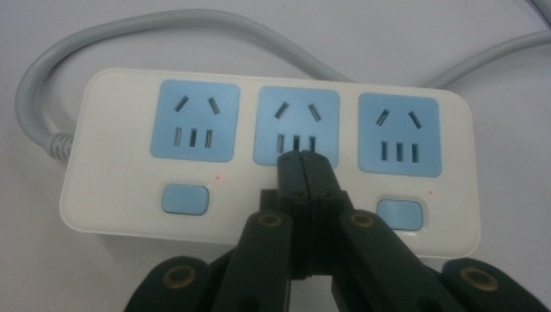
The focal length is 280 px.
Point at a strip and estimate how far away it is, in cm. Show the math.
Position in the image: (117, 189)
Opposite edges: (72, 149), (476, 175)
Apparent span = √((476 − 72)² + (175 − 149)²) = 405 px
True span ≈ 16.4 cm
Distance = focal length × true span / apparent span = 280 × 16.4 / 405 = 11.3 cm
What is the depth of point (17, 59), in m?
0.156
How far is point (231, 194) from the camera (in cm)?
11.1
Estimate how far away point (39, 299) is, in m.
0.130
